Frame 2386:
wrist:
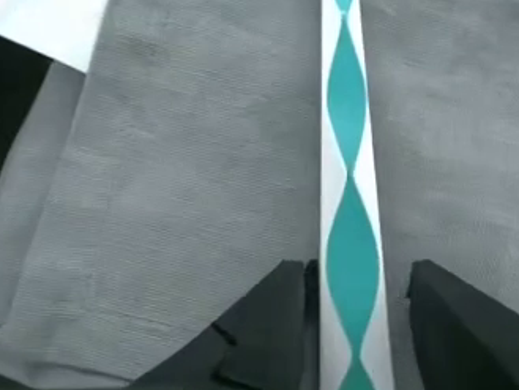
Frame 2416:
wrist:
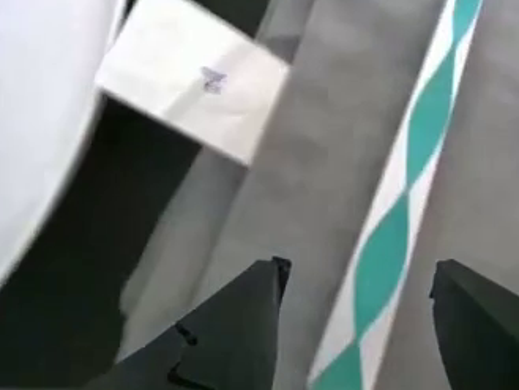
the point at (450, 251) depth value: 0.115 meters
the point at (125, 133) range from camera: 0.141 meters
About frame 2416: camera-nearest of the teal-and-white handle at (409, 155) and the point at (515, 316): the point at (515, 316)
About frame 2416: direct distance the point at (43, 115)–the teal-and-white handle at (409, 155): 0.093 meters
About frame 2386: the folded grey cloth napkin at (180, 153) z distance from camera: 0.119 meters
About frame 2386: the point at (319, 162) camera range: 0.115 meters
